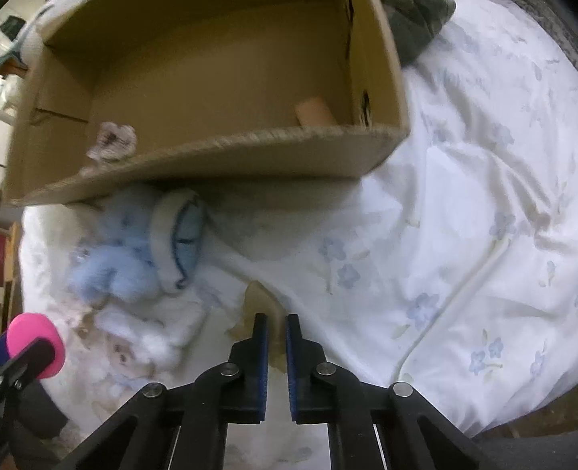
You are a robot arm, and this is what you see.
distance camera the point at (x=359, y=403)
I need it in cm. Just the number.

5.7

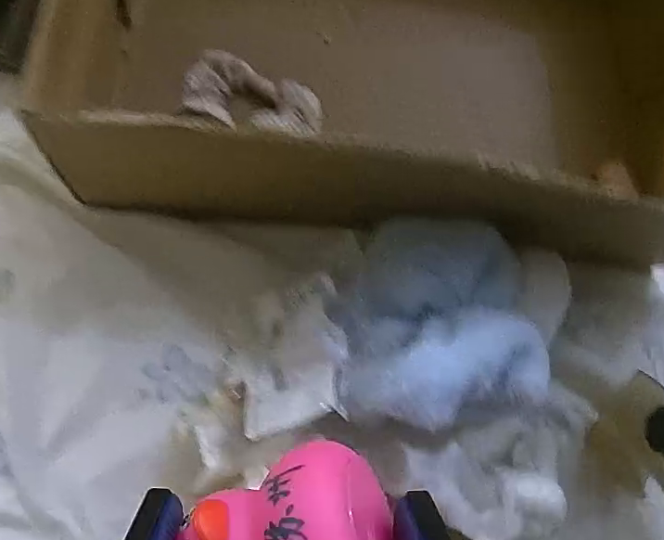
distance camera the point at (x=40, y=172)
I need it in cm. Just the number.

21.1

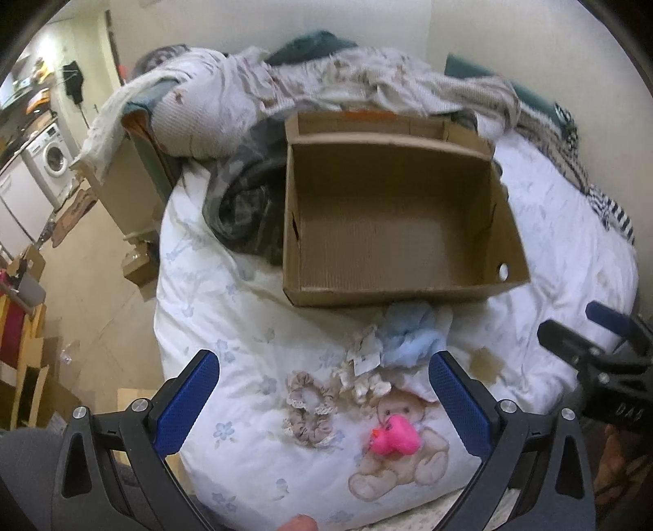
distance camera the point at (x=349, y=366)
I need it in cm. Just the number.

25.8

